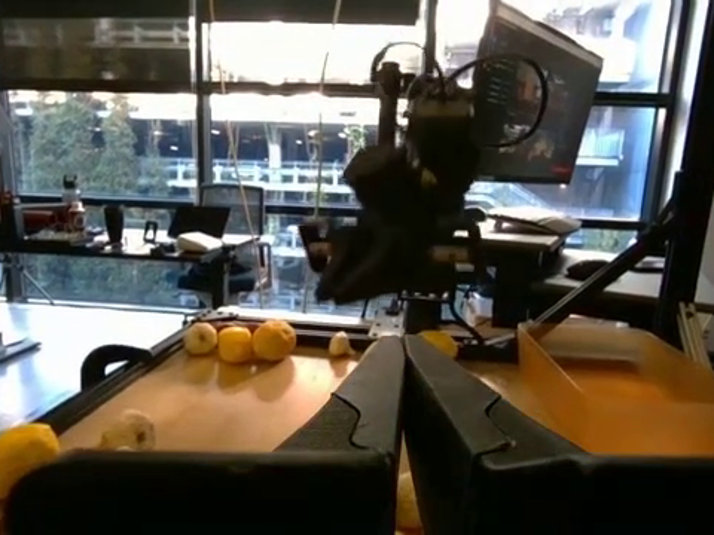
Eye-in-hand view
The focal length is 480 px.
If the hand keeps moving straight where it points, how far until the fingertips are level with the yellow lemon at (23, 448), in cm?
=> 21.7
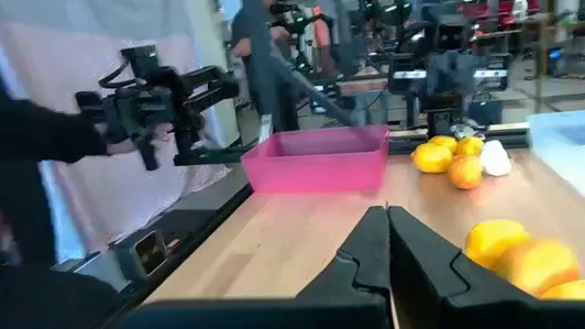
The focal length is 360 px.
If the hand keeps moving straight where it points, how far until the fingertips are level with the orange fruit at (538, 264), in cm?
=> 14.8
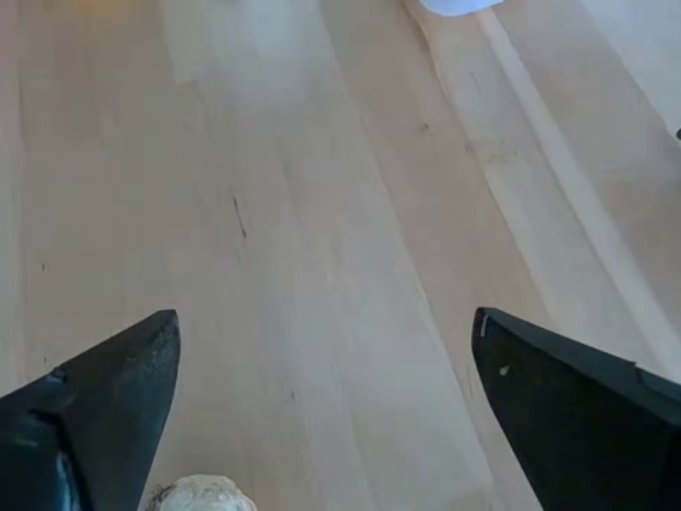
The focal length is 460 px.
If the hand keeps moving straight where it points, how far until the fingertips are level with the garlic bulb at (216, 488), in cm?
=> 3.0
